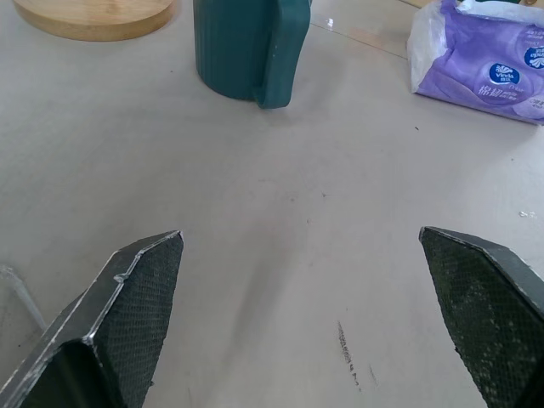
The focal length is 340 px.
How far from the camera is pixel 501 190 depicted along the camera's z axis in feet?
0.738

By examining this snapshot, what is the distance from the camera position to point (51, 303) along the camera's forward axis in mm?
130

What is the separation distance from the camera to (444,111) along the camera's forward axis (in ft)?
0.897

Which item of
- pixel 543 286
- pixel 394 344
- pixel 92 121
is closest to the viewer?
pixel 543 286

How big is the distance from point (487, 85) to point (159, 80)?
255 millimetres

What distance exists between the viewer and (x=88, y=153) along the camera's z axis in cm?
17.7

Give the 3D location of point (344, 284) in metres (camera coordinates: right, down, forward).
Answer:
(0.037, 0.038, 0.159)

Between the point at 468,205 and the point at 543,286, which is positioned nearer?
the point at 543,286

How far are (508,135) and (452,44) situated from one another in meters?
0.086

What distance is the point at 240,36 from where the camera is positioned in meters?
0.193

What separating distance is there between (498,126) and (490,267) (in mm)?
261

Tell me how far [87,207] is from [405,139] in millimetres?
206

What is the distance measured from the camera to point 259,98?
8.71 inches

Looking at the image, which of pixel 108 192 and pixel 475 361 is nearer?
pixel 475 361

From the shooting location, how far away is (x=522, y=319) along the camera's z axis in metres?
0.061

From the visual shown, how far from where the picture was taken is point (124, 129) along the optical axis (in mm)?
192

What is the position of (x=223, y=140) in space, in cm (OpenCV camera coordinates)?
(-2.6, -3.8, 20.2)

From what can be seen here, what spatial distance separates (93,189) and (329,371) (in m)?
0.137

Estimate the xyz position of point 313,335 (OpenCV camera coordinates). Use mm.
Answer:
(19, 56, 142)

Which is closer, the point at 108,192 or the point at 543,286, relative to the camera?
the point at 543,286

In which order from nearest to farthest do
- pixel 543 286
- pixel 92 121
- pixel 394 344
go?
pixel 543 286 < pixel 394 344 < pixel 92 121

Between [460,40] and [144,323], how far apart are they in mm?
305

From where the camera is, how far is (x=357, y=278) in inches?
6.37
